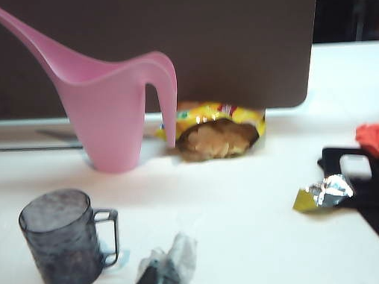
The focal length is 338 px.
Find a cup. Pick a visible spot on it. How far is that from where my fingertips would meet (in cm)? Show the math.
Where the fingertips would meet: pixel (162, 266), depth ≈ 9.6 cm
Cup: pixel (63, 239), depth ≈ 36.1 cm
Forward = object depth - fingertip depth = 36.1 - 9.6 = 26.5 cm
Right of the fingertips ≈ -13.0 cm
Down from the fingertips ≈ 7.4 cm
Straight-line distance = √(forward² + right² + down²) = √(26.5² + (-13.0)² + 7.4²) = 30.4 cm
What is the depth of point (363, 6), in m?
3.450
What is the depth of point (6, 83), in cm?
80.6
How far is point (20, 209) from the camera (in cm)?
55.3
